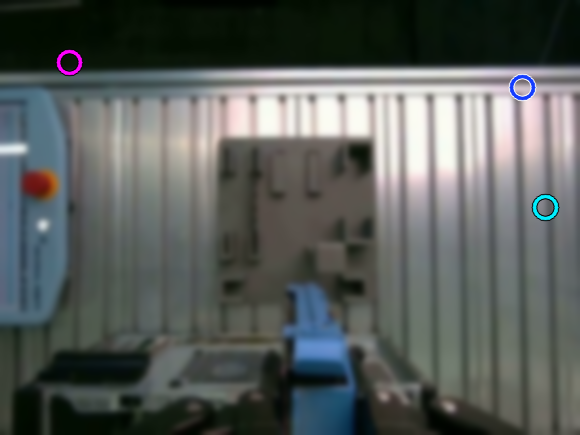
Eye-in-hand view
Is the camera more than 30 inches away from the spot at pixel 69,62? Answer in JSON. {"answer": true}
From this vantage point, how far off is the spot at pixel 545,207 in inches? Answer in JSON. {"answer_in": 18.8}
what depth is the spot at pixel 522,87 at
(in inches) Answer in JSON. {"answer_in": 18.9}
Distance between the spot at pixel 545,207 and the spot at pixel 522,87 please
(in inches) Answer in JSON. {"answer_in": 6.5}
